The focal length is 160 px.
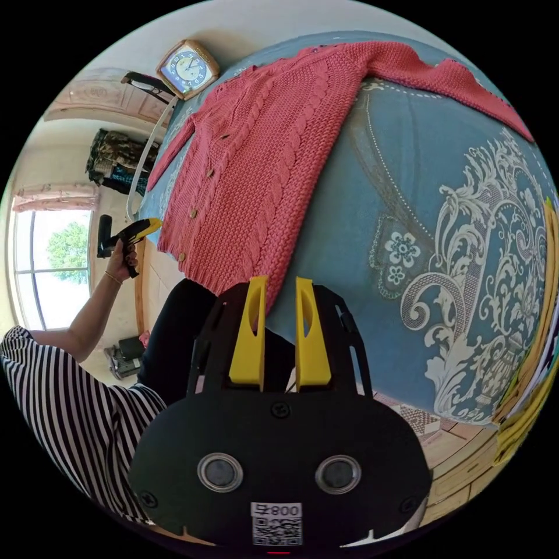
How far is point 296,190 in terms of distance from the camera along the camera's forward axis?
0.189m

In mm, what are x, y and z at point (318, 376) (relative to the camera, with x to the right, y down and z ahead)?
(15, 38, 60)

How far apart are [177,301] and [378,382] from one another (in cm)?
42.8

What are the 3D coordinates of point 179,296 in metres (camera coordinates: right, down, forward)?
(-0.253, 0.028, 0.354)

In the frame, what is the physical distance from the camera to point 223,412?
0.042 m

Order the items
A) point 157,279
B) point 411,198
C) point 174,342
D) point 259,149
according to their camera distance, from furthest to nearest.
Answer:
point 157,279 → point 174,342 → point 259,149 → point 411,198

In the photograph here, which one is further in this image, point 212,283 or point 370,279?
point 212,283

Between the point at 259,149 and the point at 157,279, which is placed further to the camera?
the point at 157,279

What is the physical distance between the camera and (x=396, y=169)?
14.3cm

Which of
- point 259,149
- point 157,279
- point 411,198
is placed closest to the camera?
point 411,198

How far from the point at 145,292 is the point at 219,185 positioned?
326.2 cm

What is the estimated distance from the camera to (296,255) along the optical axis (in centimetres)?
22.0

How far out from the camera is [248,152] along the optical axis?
0.230 metres

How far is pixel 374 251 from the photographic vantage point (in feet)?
0.554

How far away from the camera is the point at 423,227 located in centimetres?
13.6

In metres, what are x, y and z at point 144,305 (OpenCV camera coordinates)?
(-2.742, 0.416, 2.547)

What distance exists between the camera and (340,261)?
0.626 feet

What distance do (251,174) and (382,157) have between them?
19.5cm

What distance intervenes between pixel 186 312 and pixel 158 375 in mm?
173

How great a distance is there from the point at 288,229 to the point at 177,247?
1.013 ft

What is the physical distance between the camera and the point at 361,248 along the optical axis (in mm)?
177

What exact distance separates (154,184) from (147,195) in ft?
0.387

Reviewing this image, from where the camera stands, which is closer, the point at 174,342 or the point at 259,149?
the point at 259,149
